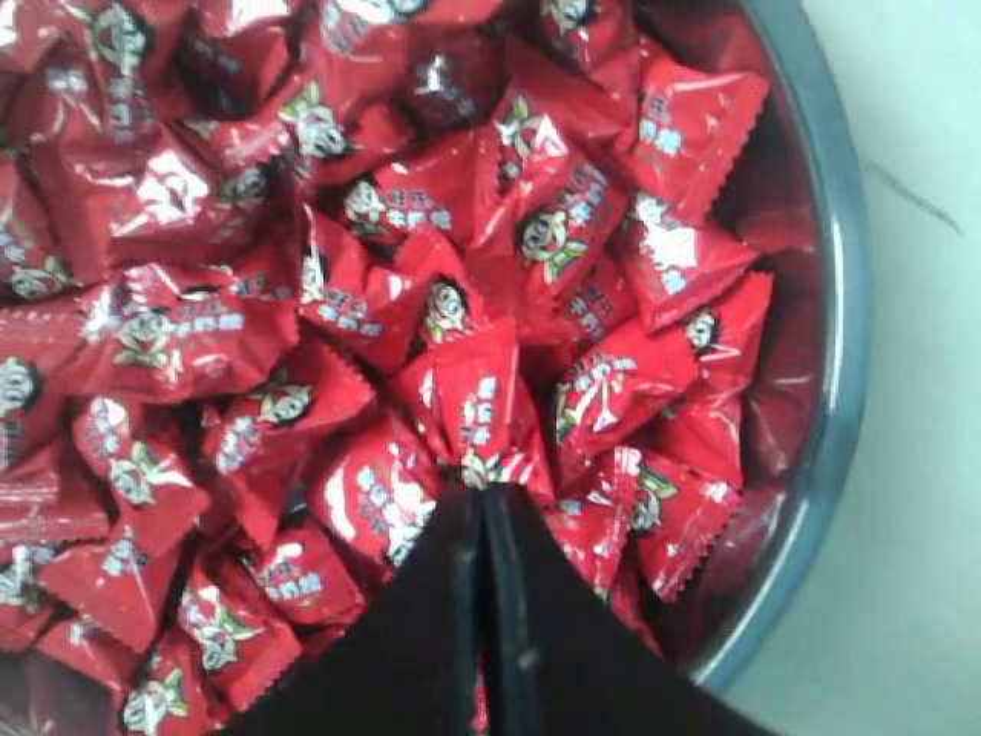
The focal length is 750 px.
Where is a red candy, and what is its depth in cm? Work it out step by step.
Pixel: (679, 267)
Endpoints: (623, 234), (711, 298)
Size in the image = √((711 − 623)² + (298 − 234)²) = 109 px
Real size ≈ 2.3 cm
Depth = focal length × real size / size in the image = 750 × 2.3 / 109 = 15.8 cm
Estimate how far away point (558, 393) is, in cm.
16.7
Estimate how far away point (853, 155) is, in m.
0.134
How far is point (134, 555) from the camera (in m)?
0.176
